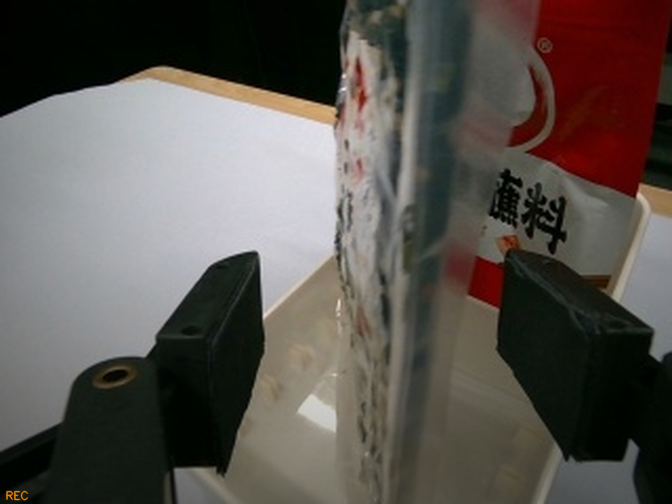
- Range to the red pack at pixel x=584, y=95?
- ~15.3 centimetres
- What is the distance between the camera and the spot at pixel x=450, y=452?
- ~22.4 centimetres
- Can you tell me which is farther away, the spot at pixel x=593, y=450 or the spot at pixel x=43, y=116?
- the spot at pixel x=43, y=116
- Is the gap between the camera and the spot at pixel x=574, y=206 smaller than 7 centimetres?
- no
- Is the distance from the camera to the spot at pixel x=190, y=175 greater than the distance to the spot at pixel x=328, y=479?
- yes
